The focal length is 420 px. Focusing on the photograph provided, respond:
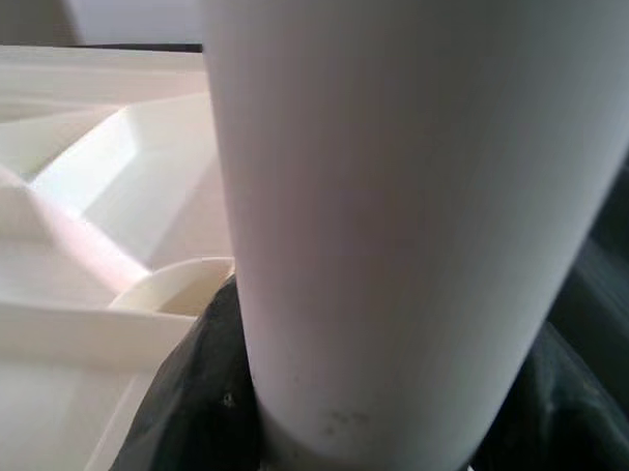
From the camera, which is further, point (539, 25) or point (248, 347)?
point (248, 347)

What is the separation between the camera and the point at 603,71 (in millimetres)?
43

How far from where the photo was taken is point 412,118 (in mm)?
43

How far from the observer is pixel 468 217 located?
4.9cm

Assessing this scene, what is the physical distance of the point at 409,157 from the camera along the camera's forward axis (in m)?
0.045

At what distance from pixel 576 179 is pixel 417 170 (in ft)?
0.067

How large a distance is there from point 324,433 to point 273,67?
0.047 m

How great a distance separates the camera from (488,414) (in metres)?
0.059

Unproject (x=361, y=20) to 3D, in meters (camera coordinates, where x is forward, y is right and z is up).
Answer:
(0.040, 0.004, 0.021)

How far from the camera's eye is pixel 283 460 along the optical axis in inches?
2.45

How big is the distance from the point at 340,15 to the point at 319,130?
1.2 cm

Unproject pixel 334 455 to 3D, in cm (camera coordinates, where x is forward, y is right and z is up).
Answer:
(5.7, 0.3, -3.0)

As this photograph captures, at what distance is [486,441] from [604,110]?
48mm

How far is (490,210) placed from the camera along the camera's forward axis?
49mm

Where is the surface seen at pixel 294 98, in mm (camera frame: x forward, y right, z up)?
(46, -2, 15)

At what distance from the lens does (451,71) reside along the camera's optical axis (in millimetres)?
41

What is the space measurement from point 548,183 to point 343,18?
0.098 ft

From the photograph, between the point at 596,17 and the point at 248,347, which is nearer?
the point at 596,17

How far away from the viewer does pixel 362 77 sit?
0.138 feet

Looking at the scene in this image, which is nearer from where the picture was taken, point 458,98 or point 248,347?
point 458,98
